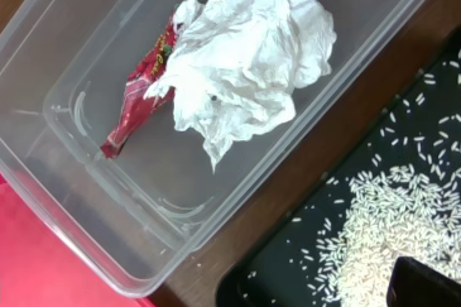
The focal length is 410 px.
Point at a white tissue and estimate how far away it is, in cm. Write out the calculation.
Pixel: (250, 54)
Edges: (189, 24), (294, 108)
Apparent size = sqrt((294 - 189)^2 + (108 - 24)^2) = 134 px
Real size: about 10.0 cm
Distance from the camera = focal length * real size / apparent size = 410 * 10.0 / 134 = 30.6 cm
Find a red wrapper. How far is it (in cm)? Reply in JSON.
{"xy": [140, 106], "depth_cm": 32.8}
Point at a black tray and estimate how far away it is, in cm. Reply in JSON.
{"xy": [267, 303], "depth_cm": 31.4}
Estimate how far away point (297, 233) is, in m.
0.310
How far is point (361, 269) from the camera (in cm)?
29.5
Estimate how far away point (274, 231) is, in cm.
31.4
